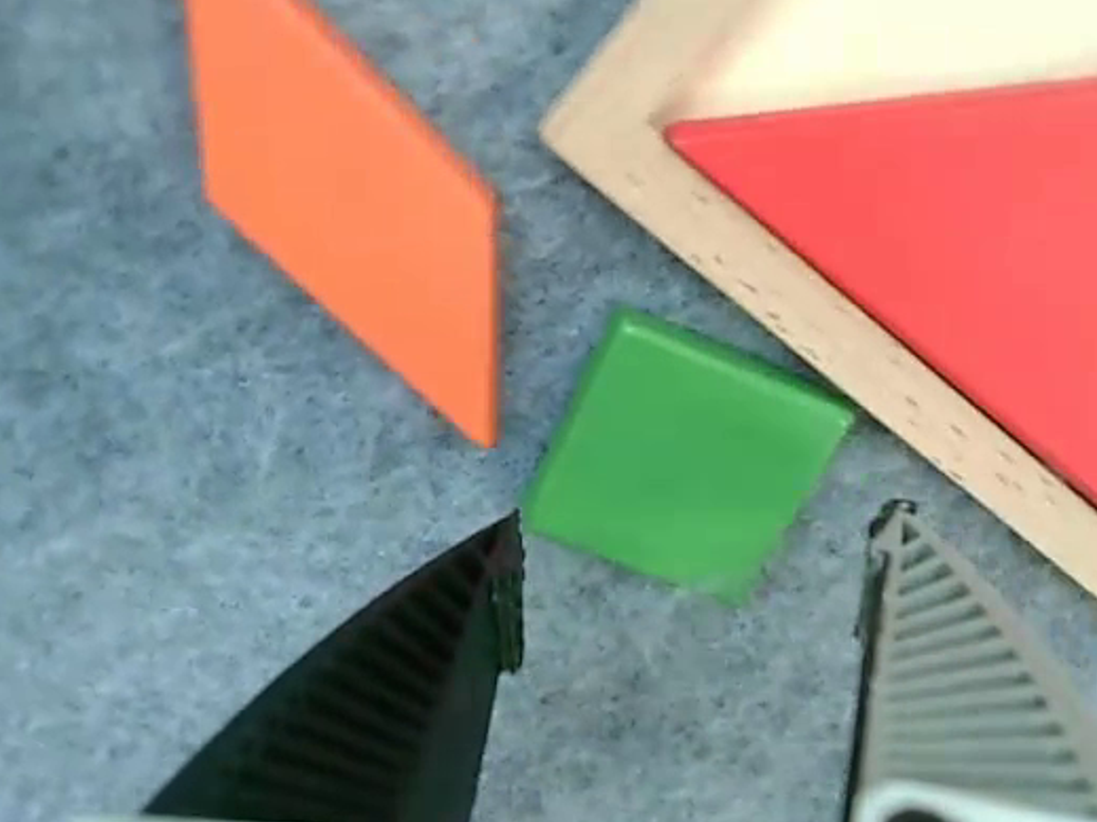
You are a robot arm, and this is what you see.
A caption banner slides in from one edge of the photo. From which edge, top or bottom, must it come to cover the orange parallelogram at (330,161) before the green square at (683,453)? top
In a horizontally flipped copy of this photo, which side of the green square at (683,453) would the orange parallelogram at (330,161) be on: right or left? right
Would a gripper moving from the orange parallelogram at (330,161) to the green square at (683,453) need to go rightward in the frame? yes
